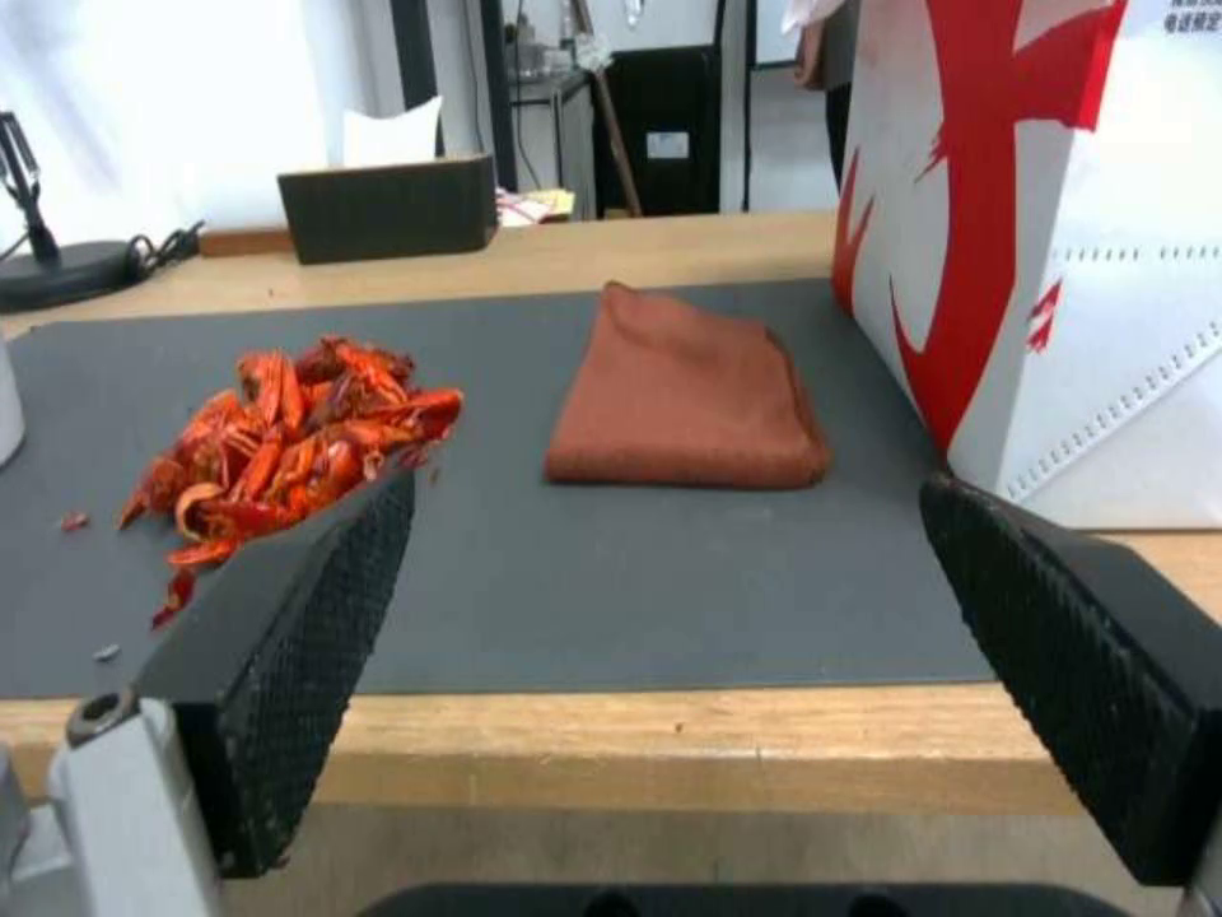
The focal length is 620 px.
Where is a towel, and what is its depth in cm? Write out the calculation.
Location: (685, 396)
Opposite edges: (574, 381), (802, 389)
Size in the image = √((802 − 574)² + (389 − 381)²) = 228 px
True size ≈ 13.8 cm
Distance from the camera = focal length × true size / size in the image = 620 × 13.8 / 228 = 37.5 cm
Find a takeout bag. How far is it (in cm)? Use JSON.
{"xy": [1029, 227], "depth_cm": 25.4}
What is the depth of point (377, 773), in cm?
22.5
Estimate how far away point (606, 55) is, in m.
2.49
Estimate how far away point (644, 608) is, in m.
0.27
